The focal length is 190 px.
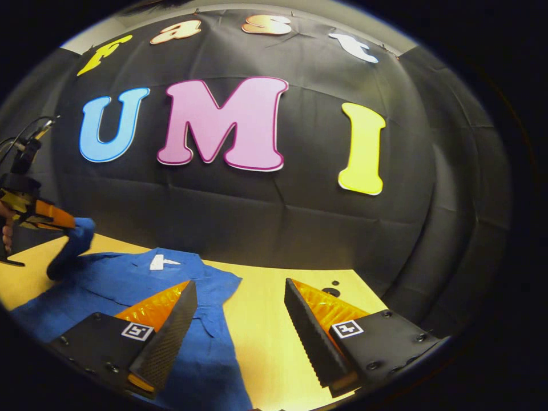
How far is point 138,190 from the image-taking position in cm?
43.7

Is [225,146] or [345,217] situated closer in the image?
[225,146]

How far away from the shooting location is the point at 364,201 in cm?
49.5

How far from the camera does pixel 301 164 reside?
1.479 ft

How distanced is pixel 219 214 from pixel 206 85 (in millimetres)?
418

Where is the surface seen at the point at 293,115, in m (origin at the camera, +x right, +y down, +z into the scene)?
(0.059, -0.260, 0.416)

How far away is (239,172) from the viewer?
44.8 cm

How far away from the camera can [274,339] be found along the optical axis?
23.1 centimetres

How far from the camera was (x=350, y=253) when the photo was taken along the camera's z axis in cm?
54.1

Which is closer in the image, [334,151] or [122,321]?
[122,321]

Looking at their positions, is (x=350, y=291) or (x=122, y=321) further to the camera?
(x=350, y=291)

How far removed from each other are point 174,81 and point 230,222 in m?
0.521

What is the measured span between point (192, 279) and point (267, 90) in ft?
1.832

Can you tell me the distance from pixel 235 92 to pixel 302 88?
18.3 cm

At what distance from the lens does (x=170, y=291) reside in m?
0.104

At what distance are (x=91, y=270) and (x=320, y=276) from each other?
2.082 feet

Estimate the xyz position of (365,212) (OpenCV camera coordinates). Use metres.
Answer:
(0.280, 0.022, 0.505)

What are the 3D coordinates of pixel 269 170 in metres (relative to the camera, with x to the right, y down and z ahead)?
(-0.010, -0.096, 0.445)

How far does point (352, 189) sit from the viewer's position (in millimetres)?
481

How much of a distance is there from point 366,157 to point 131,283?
0.699m

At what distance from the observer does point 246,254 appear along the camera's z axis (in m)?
0.523
